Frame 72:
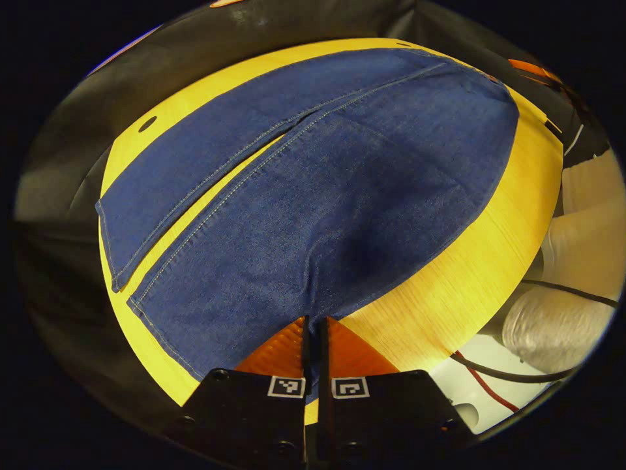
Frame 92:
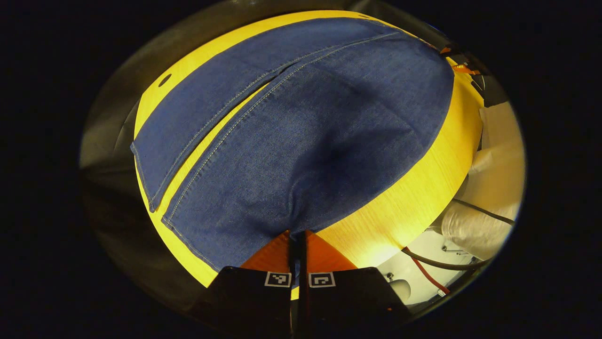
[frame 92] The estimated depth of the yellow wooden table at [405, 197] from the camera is 4.9in.
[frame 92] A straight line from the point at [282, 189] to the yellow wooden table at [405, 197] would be 4.9in long.
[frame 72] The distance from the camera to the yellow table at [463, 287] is 4.8in.
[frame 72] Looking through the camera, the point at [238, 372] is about 2.5in away.
